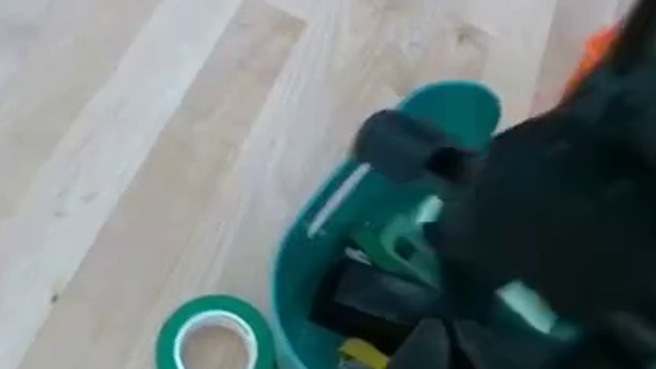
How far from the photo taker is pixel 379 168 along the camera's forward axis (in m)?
0.236

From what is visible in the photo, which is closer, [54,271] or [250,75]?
[54,271]

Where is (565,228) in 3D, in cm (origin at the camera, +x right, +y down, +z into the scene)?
(7.0, 1.3, 17.2)

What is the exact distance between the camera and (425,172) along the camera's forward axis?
226 mm

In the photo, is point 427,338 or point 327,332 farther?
point 327,332

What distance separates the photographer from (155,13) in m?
0.440

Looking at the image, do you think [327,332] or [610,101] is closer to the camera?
[610,101]

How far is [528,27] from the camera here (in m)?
0.529

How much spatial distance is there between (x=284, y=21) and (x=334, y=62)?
0.048 m

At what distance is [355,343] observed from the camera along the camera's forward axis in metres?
0.343

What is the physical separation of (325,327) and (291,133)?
14.2 centimetres

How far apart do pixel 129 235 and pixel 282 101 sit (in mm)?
139

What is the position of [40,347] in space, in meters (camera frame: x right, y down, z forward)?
(-0.150, 0.086, 0.326)

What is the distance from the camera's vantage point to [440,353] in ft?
0.287

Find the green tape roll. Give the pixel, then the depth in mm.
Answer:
(217, 353), 344 mm

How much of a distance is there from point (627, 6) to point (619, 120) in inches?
18.70

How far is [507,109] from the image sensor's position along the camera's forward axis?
1.578ft

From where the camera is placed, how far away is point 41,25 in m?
0.414
